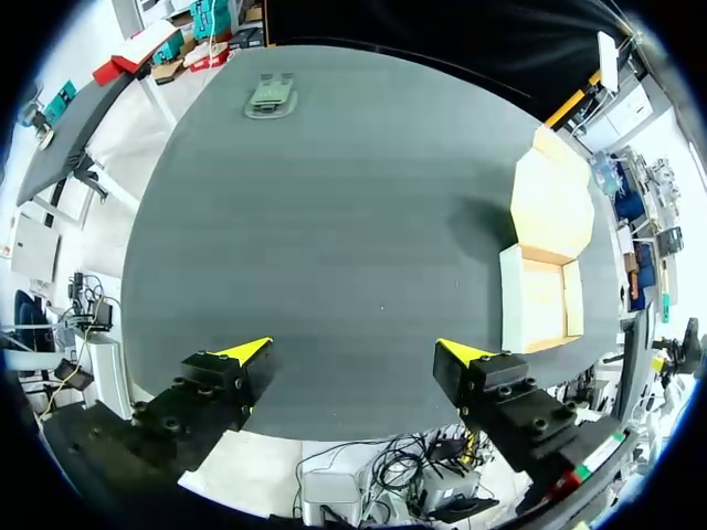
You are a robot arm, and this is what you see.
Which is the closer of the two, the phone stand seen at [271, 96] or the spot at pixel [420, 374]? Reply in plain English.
The closer one is the spot at pixel [420, 374].
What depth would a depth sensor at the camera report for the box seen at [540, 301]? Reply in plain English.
It's roughly 28.7cm from the lens.
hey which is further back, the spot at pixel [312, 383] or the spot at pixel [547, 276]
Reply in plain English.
The spot at pixel [547, 276], it's more distant.
